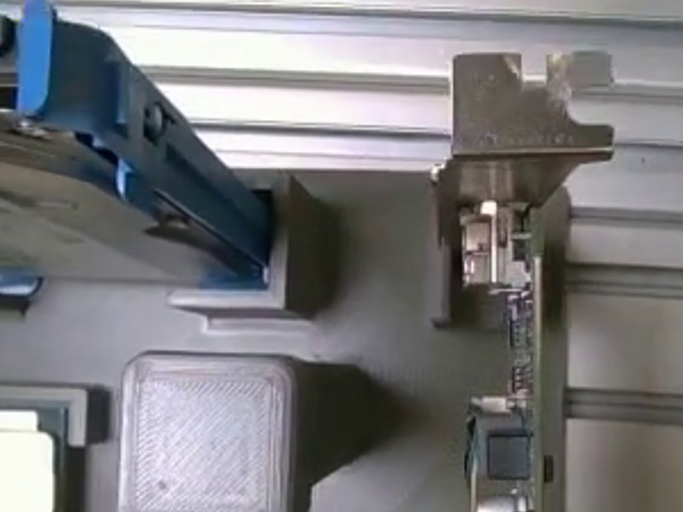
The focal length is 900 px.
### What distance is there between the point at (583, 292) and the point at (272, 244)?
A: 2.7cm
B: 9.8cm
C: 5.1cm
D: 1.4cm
B

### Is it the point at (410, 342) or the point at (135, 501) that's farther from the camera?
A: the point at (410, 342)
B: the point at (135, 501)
A

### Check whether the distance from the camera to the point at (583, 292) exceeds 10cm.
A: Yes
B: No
A

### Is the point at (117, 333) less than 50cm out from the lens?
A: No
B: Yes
B

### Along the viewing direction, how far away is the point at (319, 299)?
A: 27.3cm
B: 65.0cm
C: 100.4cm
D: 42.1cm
A

